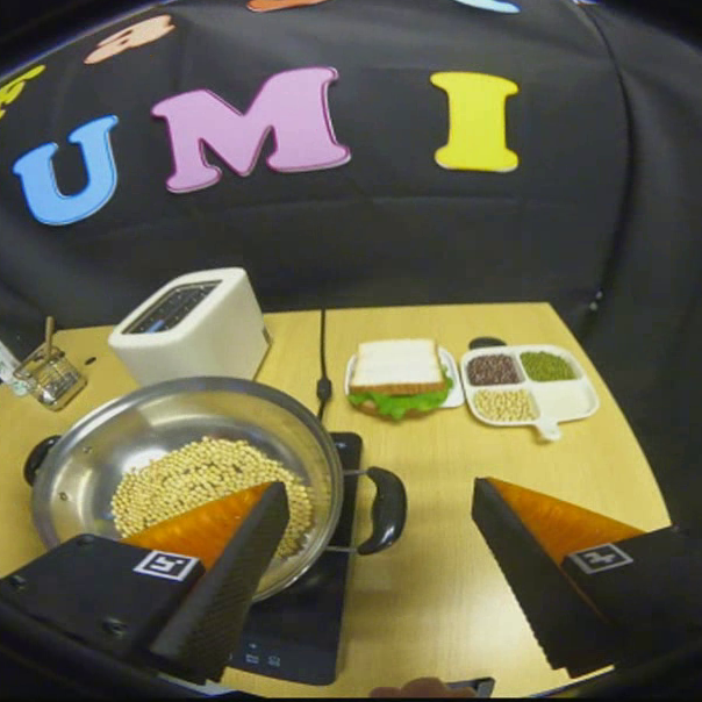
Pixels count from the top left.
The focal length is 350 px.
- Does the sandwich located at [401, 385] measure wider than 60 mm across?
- yes
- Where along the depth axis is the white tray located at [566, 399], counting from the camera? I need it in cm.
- ~34.7 cm
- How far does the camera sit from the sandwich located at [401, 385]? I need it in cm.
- ~35.0 cm
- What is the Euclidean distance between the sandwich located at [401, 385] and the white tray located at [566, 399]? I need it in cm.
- ~18.8 cm
